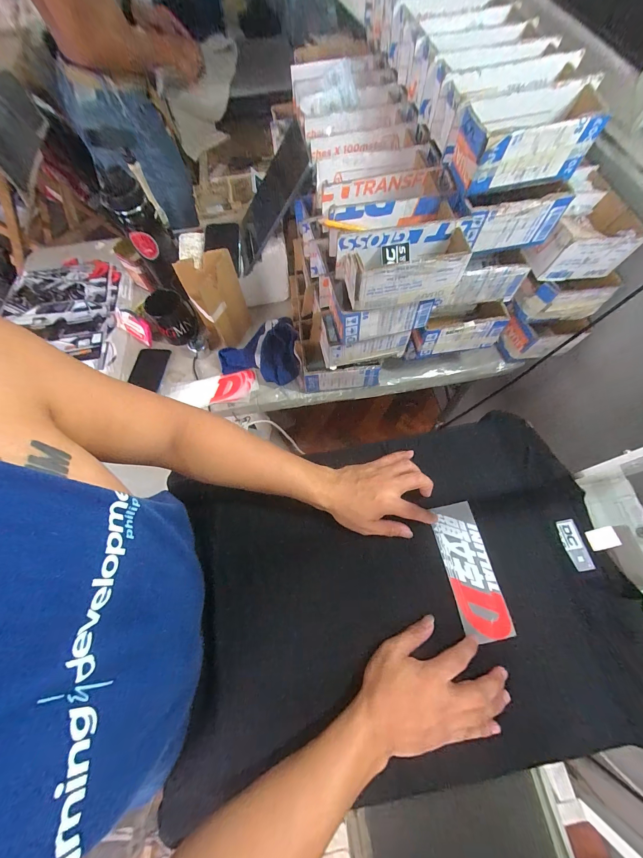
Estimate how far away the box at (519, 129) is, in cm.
40.5
